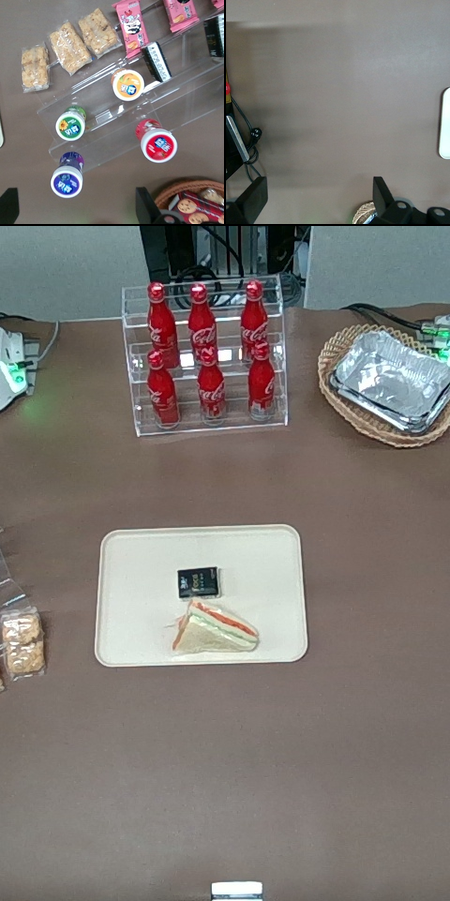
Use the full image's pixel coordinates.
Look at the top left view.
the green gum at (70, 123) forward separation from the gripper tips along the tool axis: 22.7 centimetres.
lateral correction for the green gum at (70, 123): 3.2 centimetres to the left.
